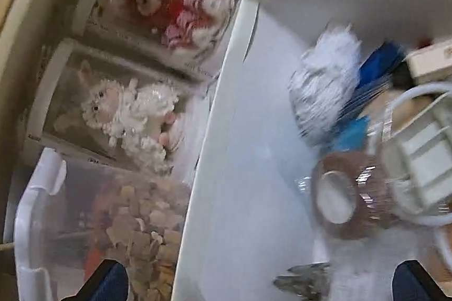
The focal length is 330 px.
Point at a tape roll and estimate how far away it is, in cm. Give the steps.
Location: (350, 195)
Endpoints: (348, 151), (354, 238)
Size in the image = sqrt((354 - 348)**2 + (238 - 151)**2) = 87 px
True size ~ 4.6 cm
Distance from the camera = focal length * true size / size in the image = 330 * 4.6 / 87 = 17.4 cm
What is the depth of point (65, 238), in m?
0.173
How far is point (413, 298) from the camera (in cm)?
9.1
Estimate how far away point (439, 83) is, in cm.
16.5
